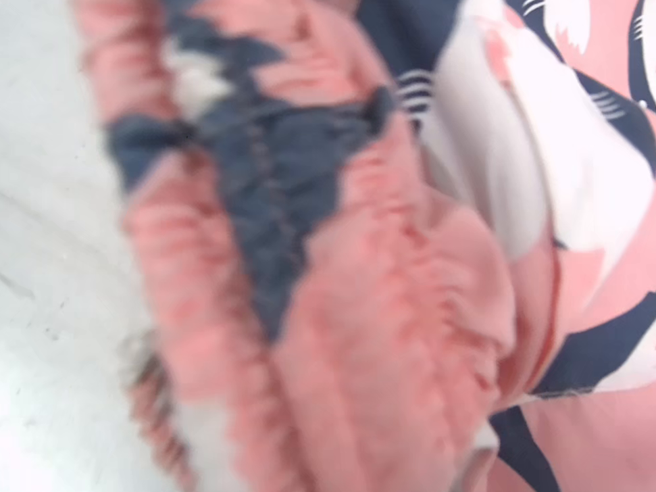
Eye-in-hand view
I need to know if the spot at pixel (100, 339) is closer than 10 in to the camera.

Yes

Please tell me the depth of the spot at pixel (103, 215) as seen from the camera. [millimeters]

Approximately 143 mm

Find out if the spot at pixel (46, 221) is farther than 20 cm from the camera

No

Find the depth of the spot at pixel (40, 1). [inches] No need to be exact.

Approximately 6 in

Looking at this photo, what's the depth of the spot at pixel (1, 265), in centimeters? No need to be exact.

Approximately 14 cm

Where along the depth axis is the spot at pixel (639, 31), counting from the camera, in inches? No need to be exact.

Approximately 6 in

